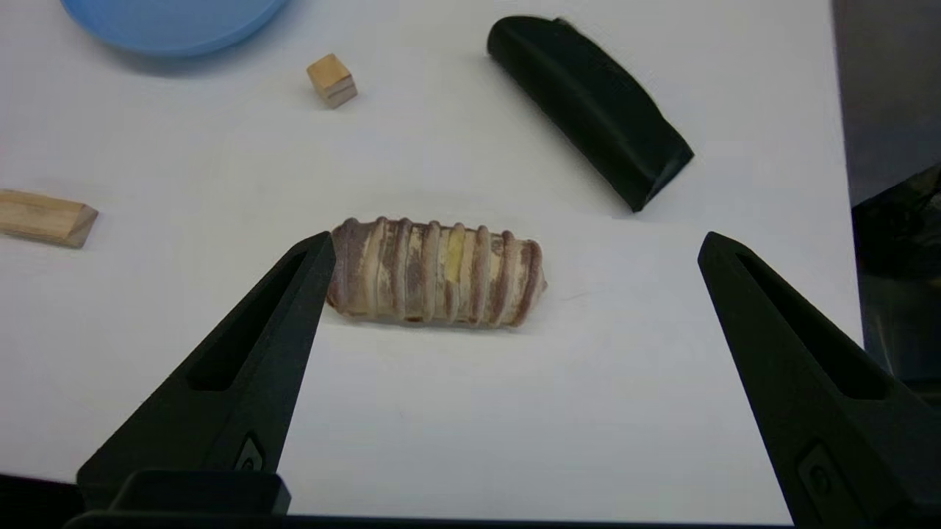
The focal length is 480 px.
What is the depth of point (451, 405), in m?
0.322
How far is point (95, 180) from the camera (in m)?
0.369
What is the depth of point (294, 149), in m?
0.381
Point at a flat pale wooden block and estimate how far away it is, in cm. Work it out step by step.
Position in the image: (46, 217)
Endpoints: (41, 242), (50, 197)
Span in the image = sqrt((50 - 41)**2 + (242 - 197)**2) = 46 px
Physical span ~ 3.3 cm
Depth = focal length * physical span / span in the image = 480 * 3.3 / 46 = 34.4 cm
